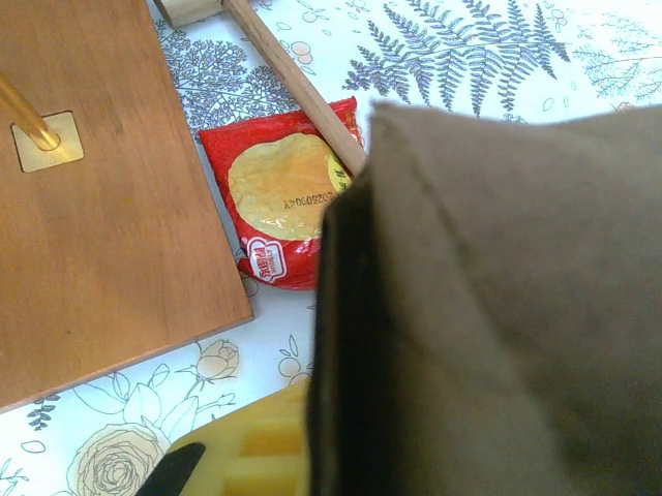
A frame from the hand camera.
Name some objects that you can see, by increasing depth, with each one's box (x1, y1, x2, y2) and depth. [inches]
brown wooden board: [0, 0, 252, 410]; 6.6 in
brass rod: [0, 72, 60, 151]; 6.9 in
red snack packet: [200, 97, 362, 290]; 7.3 in
wooden mallet: [155, 0, 366, 176]; 7.7 in

